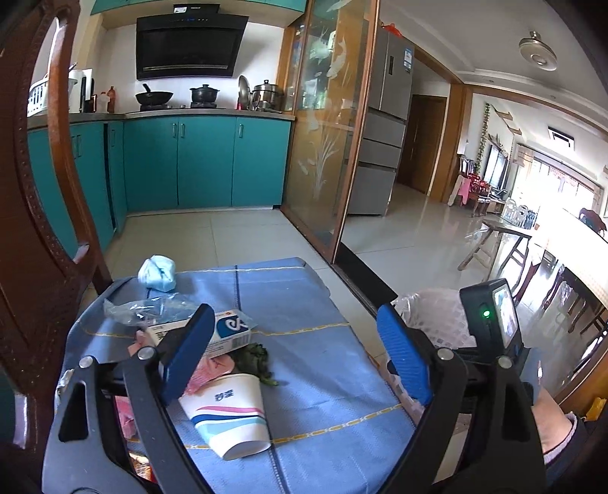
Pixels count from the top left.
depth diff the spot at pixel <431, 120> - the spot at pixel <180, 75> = 2.04 meters
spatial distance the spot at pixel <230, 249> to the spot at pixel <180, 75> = 1.56 meters
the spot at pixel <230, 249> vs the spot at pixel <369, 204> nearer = the spot at pixel <230, 249>
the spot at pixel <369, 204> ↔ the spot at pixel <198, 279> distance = 1.95 meters
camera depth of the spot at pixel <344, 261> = 1.33 meters
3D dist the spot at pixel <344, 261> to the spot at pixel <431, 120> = 3.98 meters
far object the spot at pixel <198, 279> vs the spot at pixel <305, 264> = the spot at pixel <305, 264>
